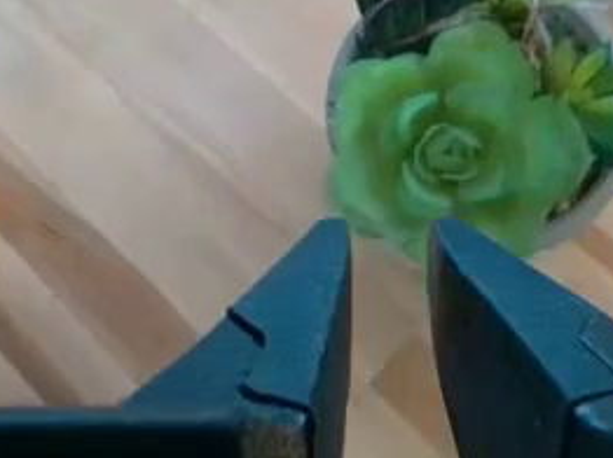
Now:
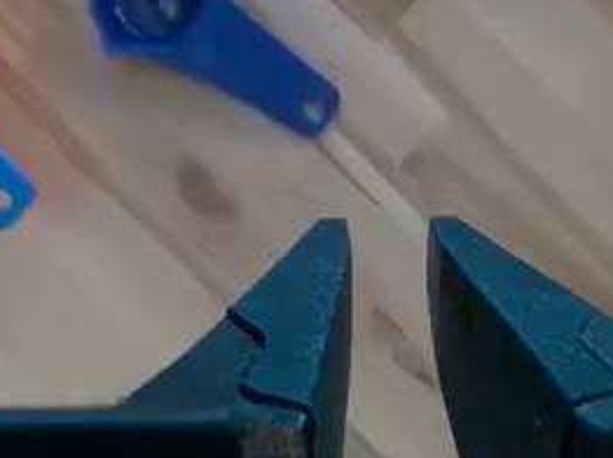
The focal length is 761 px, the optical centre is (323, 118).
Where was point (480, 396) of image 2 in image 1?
on the gripper
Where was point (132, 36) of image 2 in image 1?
out of view
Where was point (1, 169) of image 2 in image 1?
out of view
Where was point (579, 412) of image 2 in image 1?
on the gripper
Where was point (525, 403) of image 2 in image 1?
on the gripper
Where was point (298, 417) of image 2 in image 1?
on the gripper
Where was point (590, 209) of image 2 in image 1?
out of view
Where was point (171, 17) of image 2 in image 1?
out of view
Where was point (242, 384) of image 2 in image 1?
on the gripper
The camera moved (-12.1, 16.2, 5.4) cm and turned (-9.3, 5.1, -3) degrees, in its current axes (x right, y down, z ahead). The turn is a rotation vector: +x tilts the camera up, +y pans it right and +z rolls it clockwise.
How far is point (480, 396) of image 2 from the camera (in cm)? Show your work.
In image 1: it moves with the camera, so can't triangulate
Depth ≈ 8.2 cm
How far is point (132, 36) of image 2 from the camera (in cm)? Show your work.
In image 1: out of view, so can't triangulate
Depth ≈ 35.7 cm
